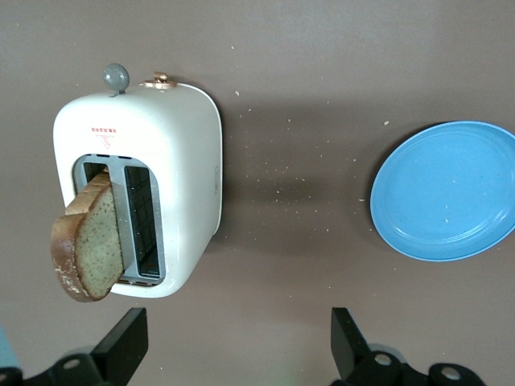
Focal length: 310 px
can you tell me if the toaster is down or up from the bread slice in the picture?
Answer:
Up
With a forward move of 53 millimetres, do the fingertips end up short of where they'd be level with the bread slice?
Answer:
Yes
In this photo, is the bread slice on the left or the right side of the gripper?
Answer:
Left
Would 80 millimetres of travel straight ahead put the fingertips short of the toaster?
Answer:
Yes
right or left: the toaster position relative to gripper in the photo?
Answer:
Left
